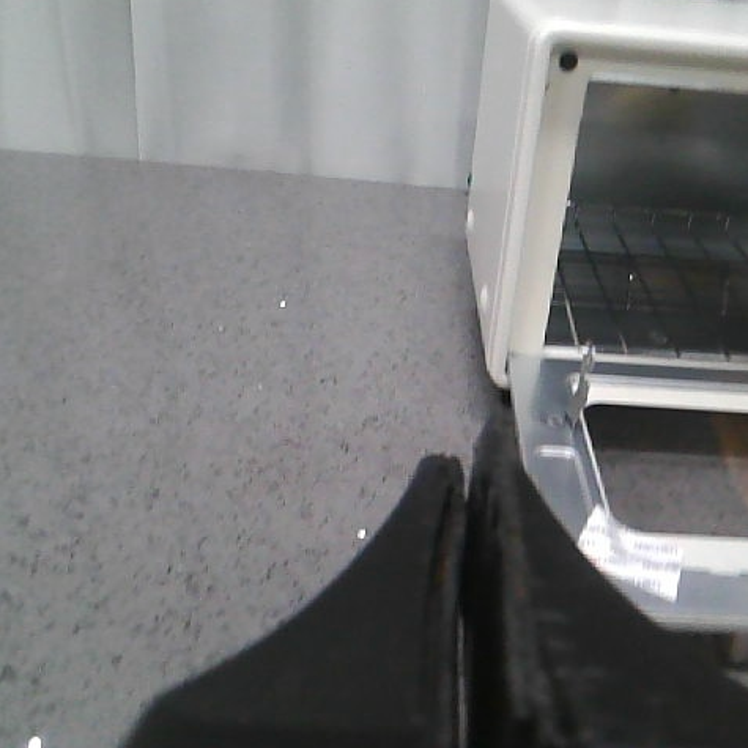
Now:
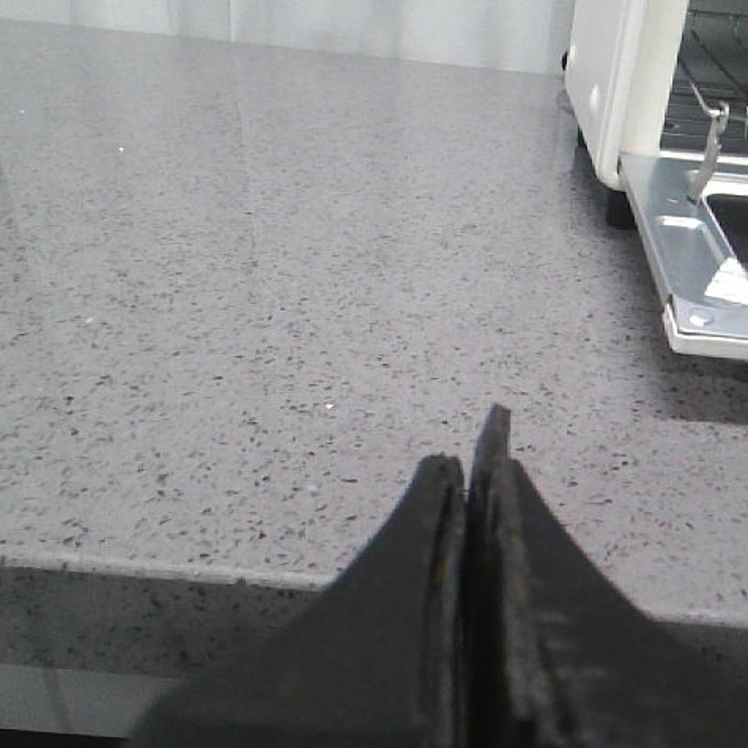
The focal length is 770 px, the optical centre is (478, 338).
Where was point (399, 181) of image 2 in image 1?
[305, 359]
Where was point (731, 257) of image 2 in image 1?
[599, 503]
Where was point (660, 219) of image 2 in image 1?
[538, 450]
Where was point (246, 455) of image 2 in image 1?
out of view
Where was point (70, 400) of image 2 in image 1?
out of view
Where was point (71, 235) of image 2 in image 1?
out of view
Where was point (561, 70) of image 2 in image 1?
[468, 184]
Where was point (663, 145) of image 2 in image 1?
[548, 340]
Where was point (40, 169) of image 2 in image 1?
out of view
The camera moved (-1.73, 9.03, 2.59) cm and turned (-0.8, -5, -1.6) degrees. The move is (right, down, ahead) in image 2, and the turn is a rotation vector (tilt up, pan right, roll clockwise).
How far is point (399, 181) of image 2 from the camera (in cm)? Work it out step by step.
In image 1: (305, 359)
Lens distortion: small
Without the rotation = (305, 359) rotated by (0.8, 5, 1.6) degrees = (374, 344)
Parallax in y = 344 - 181 = 163 px
Pixels from centre = 344 - 338 = 6 px
Depth = (focal length * move down - pixels from centre * move ahead) / parallax = (770 * 9.03 - 6 * 2.59) / 163 = (6953.1 - 15.54) / 163 = 6937.56 / 163 = 42.6 cm
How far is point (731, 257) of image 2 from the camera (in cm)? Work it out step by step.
In image 1: (599, 503)
Lens distortion: small
Without the rotation = (599, 503) rotated by (0.8, 5, 1.6) degrees = (664, 499)
Parallax in y = 499 - 257 = 242 px
Pixels from centre = 499 - 338 = 161 px
Depth = (focal length * move down - pixels from centre * move ahead) / parallax = (770 * 9.03 - 161 * 2.59) / 242 = (6953.1 - 416.99) / 242 = 6536.11 / 242 = 27.0 cm
